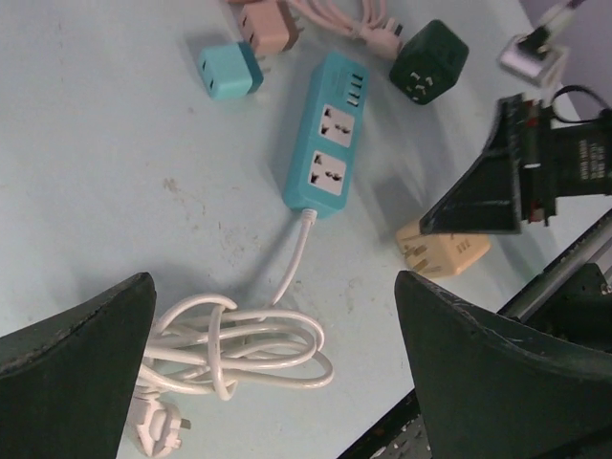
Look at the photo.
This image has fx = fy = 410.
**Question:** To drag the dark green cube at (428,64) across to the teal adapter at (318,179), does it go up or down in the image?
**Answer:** down

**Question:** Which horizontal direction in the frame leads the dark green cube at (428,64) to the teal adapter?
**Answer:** left

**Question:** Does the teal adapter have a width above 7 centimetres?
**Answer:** no

